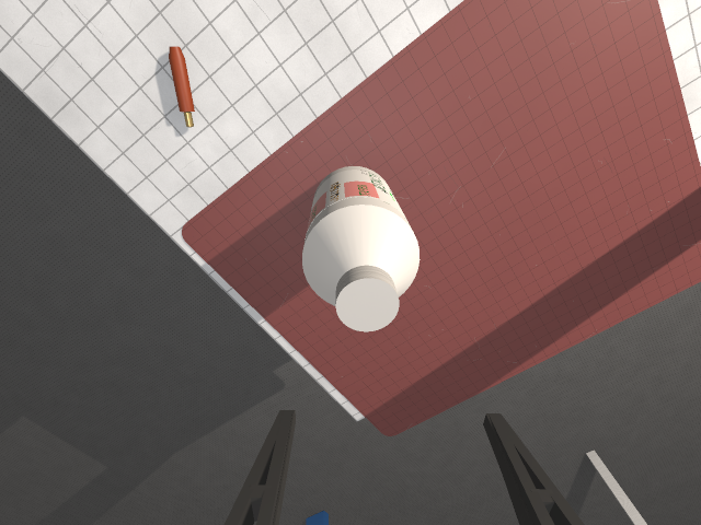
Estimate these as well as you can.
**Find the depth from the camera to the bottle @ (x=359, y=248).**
18.1 cm

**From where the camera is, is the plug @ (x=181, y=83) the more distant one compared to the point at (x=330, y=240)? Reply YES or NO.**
YES

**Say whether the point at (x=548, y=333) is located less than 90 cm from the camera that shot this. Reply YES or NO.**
YES

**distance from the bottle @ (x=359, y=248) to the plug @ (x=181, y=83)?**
18.9 cm

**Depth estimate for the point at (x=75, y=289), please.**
102.2 cm

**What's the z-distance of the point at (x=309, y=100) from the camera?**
27.0 cm

